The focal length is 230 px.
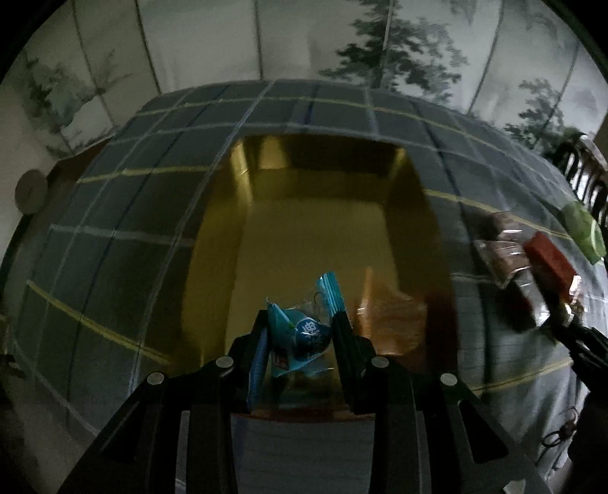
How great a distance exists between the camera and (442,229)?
221 millimetres

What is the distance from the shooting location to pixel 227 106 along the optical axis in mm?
356

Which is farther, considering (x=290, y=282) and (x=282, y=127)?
(x=282, y=127)

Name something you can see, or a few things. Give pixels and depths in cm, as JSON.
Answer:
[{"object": "orange packet", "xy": [391, 315], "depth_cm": 14.7}, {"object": "small blue candy packet", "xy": [304, 338], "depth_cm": 10.8}, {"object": "open gold-lined toffee box", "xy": [323, 236], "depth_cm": 21.3}]

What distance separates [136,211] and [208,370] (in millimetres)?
257

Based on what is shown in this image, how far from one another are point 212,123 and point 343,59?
28.54 inches

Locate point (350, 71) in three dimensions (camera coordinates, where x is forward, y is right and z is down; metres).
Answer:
(0.707, 0.192, -0.753)

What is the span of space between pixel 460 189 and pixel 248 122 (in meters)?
0.330

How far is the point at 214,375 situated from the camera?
0.070 meters

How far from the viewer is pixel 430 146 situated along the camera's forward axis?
0.299 meters

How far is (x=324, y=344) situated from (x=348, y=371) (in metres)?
0.033

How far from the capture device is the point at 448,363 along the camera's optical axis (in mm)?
122

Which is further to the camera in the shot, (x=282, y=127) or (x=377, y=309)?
(x=282, y=127)

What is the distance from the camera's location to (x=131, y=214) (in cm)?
23.1

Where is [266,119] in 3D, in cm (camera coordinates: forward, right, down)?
(32.3, -5.9, -22.2)

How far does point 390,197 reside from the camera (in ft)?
0.783

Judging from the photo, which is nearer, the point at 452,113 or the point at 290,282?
the point at 290,282

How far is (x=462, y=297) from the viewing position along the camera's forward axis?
18.3 cm
